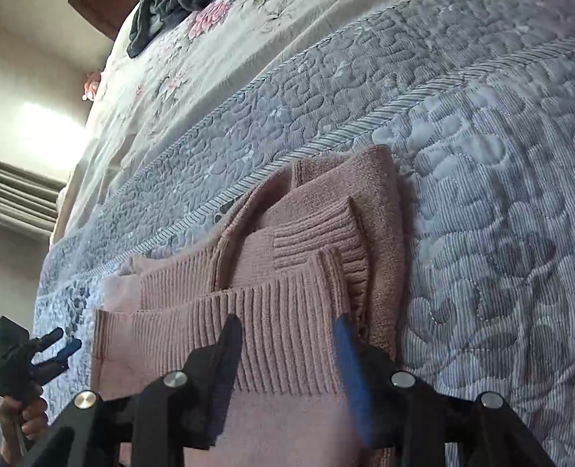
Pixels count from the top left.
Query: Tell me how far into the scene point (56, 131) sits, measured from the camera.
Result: 138.5 centimeters.
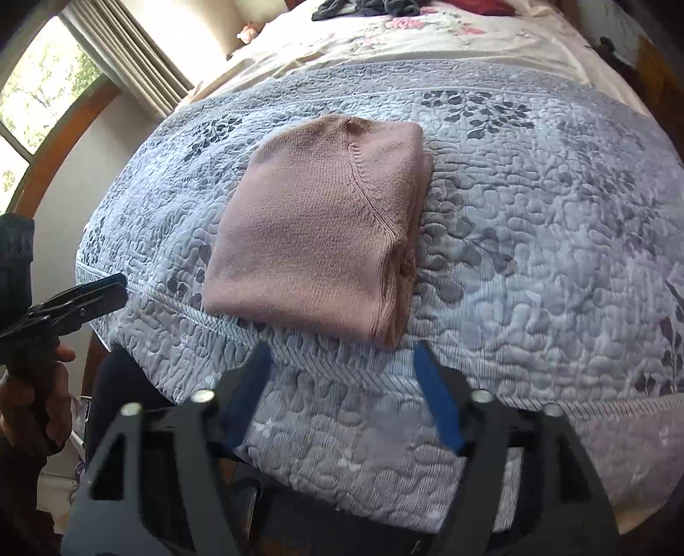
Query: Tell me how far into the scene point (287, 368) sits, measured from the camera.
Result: 23.9 centimeters.
